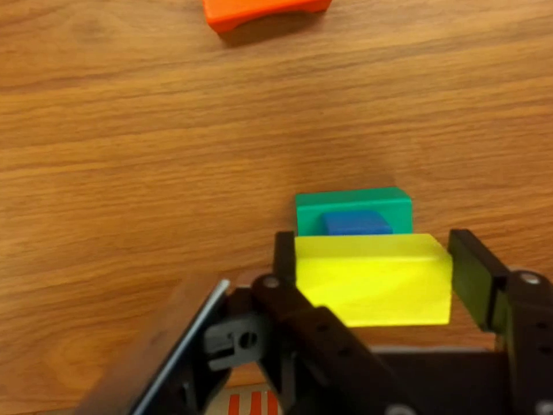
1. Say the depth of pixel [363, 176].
0.239 m
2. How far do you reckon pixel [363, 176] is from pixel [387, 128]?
0.030 m
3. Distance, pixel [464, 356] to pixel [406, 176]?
0.159 m
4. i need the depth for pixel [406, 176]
0.238 m
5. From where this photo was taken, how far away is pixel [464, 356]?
0.091 m
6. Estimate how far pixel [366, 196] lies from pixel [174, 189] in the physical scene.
0.108 m
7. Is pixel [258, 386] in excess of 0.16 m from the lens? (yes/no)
yes
